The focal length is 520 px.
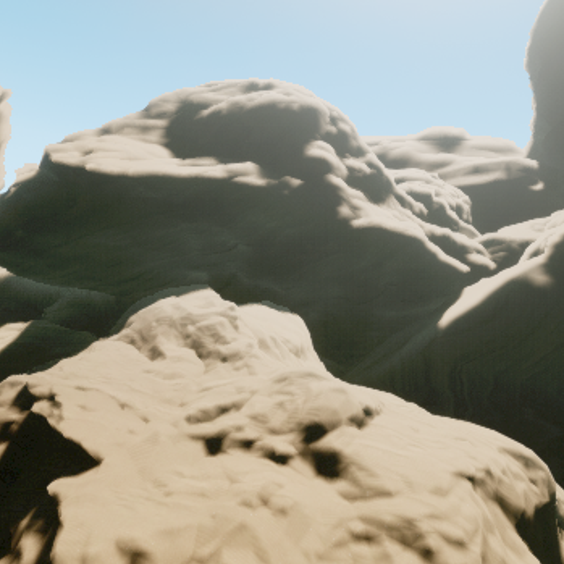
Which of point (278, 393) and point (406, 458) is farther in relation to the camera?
point (278, 393)

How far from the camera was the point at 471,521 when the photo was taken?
11.8 metres

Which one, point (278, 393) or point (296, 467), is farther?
point (278, 393)

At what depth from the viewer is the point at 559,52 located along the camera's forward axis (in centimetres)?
6295

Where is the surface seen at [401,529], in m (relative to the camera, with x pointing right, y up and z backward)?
(2.22, -4.81, -10.99)

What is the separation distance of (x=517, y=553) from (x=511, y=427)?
1865 centimetres

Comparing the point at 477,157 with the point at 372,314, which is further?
the point at 477,157

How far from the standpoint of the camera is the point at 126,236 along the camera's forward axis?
2811 centimetres

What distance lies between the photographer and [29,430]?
1288cm

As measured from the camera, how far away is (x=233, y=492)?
1121 centimetres

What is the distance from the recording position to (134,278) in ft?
107

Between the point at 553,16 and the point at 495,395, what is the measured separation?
51709mm

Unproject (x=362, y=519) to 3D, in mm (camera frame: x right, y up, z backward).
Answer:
(1523, -4777, -11217)

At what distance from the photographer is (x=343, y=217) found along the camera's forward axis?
33.4 m

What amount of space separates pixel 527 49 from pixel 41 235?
2530 inches

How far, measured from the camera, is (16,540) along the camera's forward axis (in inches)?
396

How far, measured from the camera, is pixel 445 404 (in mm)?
32282

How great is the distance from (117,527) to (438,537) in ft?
20.4

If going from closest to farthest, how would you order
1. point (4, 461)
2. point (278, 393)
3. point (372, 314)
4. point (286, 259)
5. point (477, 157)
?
point (4, 461) < point (278, 393) < point (286, 259) < point (372, 314) < point (477, 157)

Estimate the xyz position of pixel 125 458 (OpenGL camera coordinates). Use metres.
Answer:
(-3.65, -4.03, -11.70)

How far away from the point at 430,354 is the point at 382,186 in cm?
1490

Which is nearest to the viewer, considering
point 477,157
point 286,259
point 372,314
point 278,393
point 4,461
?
point 4,461

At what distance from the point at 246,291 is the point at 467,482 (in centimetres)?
2466
